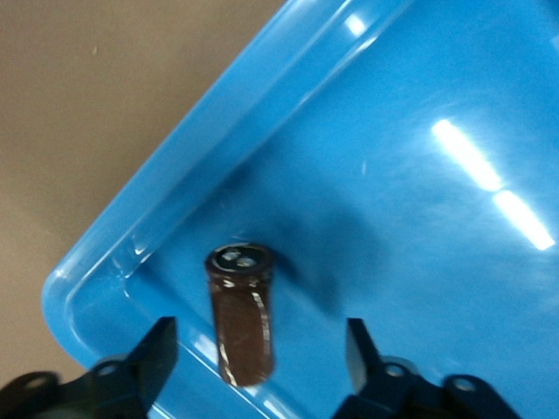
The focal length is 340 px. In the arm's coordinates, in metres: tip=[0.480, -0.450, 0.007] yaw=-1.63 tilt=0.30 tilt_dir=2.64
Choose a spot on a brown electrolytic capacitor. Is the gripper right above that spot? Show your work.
Brown electrolytic capacitor: pixel (241, 322)
Going straight down, the gripper lands at: (261, 341)
Gap right in the image ≈ -0.005 m
Gap up in the image ≈ 0.022 m
Image right, in the arm's axes = (cos(yaw), sin(yaw)) = (cos(-1.63), sin(-1.63)) = (-0.059, -0.998)
Image up, in the arm's axes = (-sin(yaw), cos(yaw)) = (0.998, -0.059)
Move = gap right × image right + gap up × image up = -0.005 × (-0.059, -0.998) + 0.022 × (0.998, -0.059) = (0.022, 0.004) m
New position = tip + move = (0.480, -0.450) + (0.022, 0.004) = (0.502, -0.446) m
Length of the move = √(0.022² + 0.004²) = 0.022 m
Lined up (within 0.02 m)? 0.022 ≥ 0.02, so no
